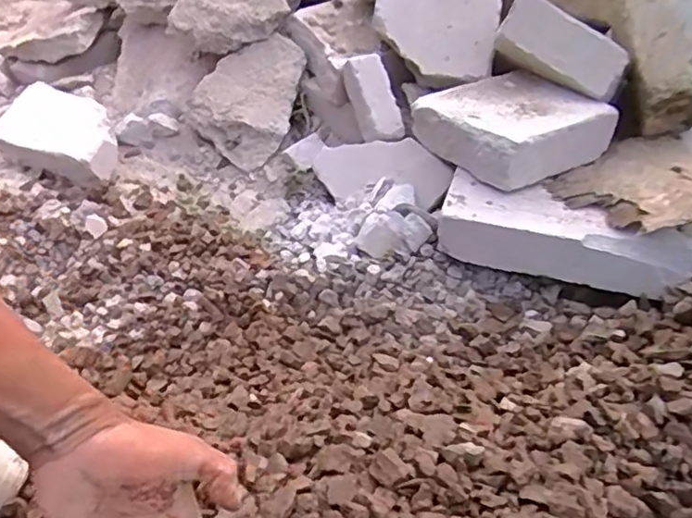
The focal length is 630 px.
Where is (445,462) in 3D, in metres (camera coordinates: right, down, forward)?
(0.078, 0.161, 0.494)

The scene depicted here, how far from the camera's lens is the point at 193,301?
2.841 feet

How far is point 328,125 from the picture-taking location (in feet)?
3.54

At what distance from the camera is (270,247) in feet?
3.09

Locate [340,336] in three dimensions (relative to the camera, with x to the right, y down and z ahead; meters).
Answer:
(-0.007, 0.101, 0.819)

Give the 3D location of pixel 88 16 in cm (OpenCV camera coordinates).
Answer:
(-51.4, -48.6, 126.5)

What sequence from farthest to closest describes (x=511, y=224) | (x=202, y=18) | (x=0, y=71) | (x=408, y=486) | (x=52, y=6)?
(x=52, y=6), (x=0, y=71), (x=202, y=18), (x=511, y=224), (x=408, y=486)

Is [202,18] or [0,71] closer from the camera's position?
[202,18]

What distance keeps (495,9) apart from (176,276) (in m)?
0.67

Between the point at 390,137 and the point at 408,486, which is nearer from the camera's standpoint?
the point at 408,486

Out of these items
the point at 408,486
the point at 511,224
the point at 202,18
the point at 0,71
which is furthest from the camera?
the point at 0,71

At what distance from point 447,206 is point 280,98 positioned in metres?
0.38

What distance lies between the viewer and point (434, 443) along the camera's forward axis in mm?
527

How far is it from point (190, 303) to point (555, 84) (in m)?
0.64

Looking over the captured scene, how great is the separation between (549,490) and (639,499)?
0.277ft

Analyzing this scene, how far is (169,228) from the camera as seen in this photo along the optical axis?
96.6 centimetres

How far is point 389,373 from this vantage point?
74.1 cm

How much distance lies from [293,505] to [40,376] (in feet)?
0.68

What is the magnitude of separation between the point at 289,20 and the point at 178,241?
44.4 cm

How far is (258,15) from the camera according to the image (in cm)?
107.4

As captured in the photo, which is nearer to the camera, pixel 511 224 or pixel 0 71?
pixel 511 224

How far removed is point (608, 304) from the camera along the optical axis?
0.83 metres

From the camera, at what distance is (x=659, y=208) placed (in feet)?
2.57
